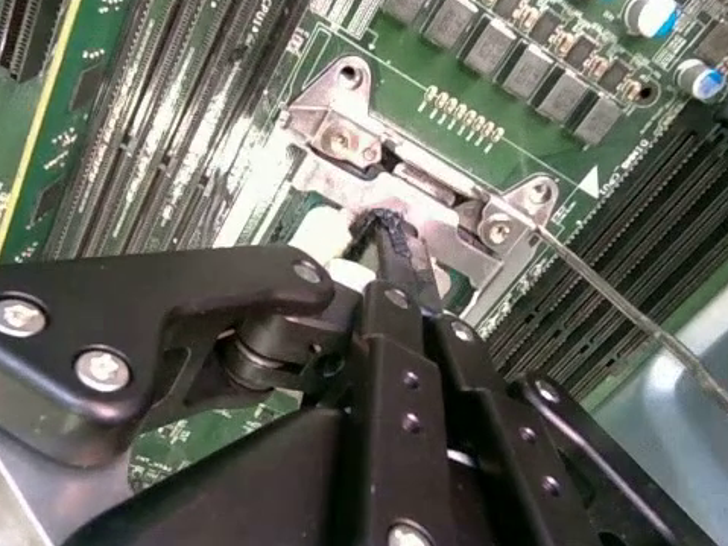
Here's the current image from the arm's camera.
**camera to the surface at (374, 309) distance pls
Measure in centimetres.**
11.7 cm

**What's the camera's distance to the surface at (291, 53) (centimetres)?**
14.0 cm

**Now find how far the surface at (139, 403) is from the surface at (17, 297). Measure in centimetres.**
2.1 cm

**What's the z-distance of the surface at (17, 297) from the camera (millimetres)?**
74 mm

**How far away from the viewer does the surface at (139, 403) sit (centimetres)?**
7.0 cm

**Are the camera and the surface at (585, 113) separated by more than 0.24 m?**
no

